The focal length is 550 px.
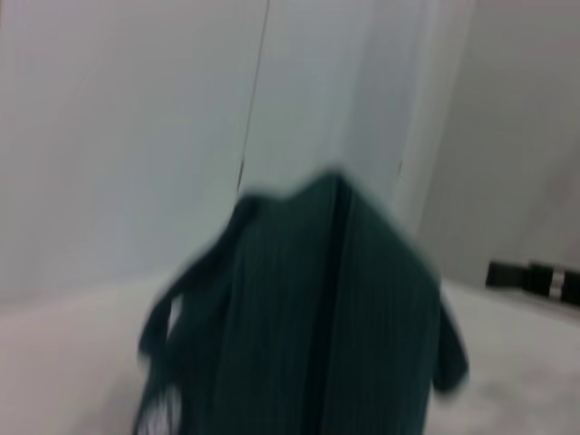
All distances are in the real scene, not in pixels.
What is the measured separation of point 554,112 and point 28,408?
54.91 inches

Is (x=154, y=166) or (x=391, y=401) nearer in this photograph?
(x=391, y=401)

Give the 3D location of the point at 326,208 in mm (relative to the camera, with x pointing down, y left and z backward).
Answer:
(-5, -18, -232)

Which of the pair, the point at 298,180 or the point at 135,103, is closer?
the point at 135,103

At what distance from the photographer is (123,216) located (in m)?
0.60

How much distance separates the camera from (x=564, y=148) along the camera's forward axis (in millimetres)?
1406

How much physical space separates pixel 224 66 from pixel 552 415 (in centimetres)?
50.6

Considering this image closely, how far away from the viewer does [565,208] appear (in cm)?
141.6

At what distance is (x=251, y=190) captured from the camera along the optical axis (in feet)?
2.66

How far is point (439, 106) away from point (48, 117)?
3.751 ft

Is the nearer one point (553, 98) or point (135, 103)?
point (135, 103)

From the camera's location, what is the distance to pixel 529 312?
2.610 ft

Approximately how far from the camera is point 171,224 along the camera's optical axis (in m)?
0.68

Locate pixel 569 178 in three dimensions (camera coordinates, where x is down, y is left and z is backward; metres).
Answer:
(-0.106, -0.719, -1.407)

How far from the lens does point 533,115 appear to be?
55.99 inches

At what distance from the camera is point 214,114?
679 mm

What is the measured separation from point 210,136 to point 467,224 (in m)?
1.03
